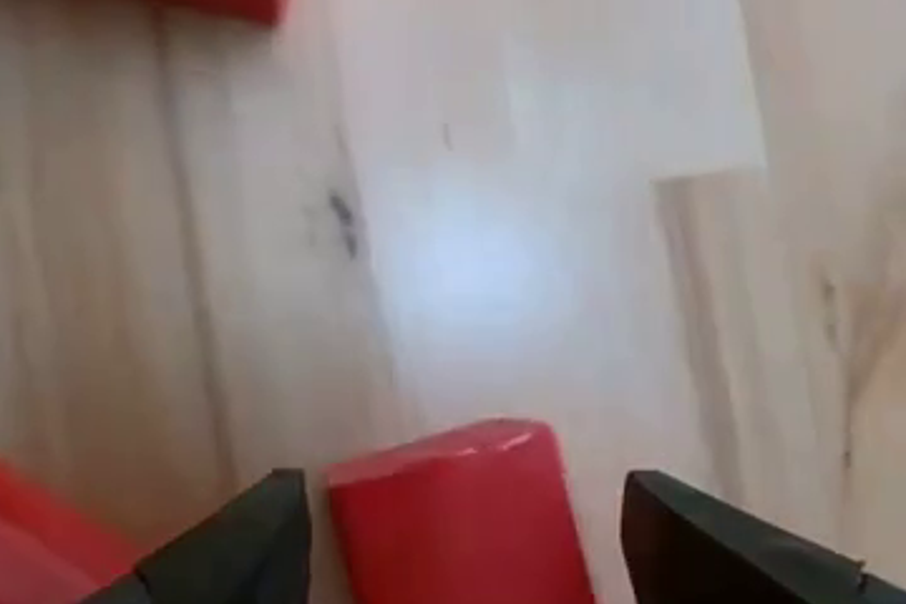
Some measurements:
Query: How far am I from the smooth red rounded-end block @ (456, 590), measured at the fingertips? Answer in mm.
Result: 14 mm
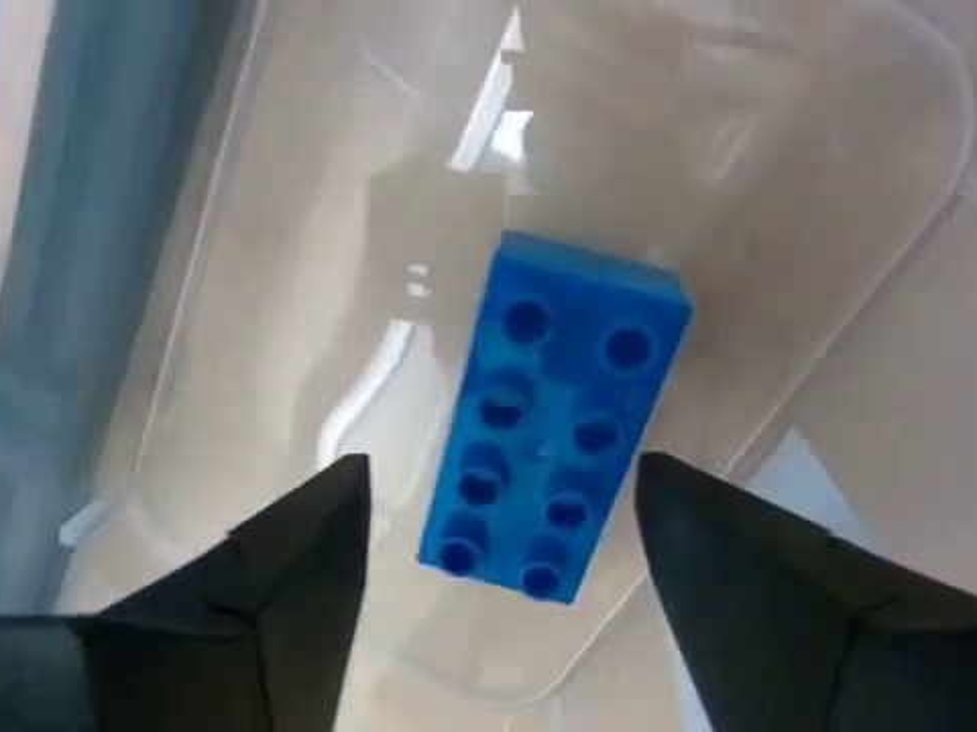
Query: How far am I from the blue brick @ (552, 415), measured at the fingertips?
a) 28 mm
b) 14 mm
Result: b) 14 mm
